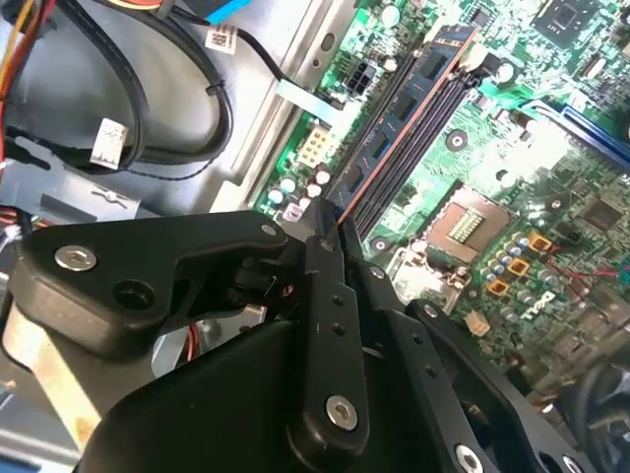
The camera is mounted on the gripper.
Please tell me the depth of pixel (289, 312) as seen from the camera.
~10.2 cm
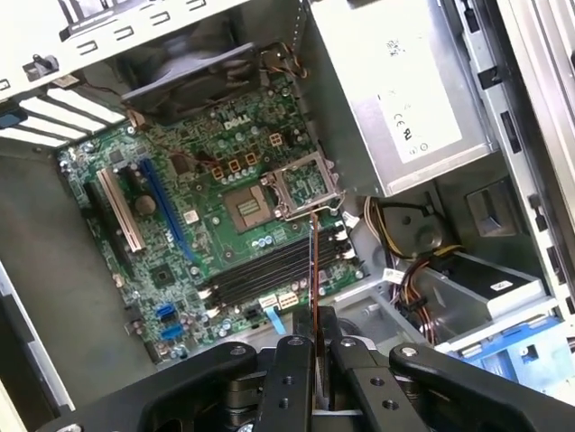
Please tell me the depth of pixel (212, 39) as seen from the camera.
~22.1 cm
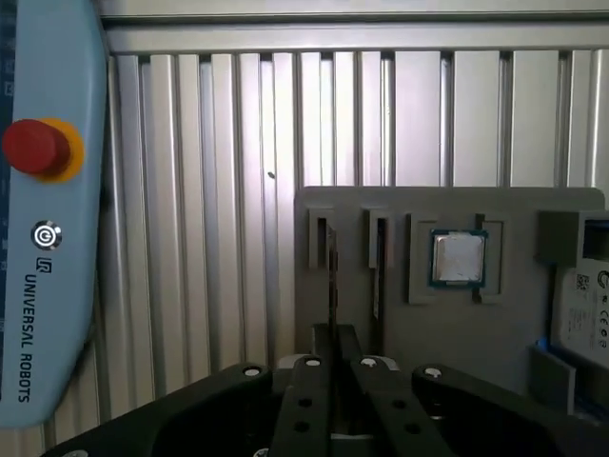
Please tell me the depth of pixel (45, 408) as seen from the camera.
~22.9 cm
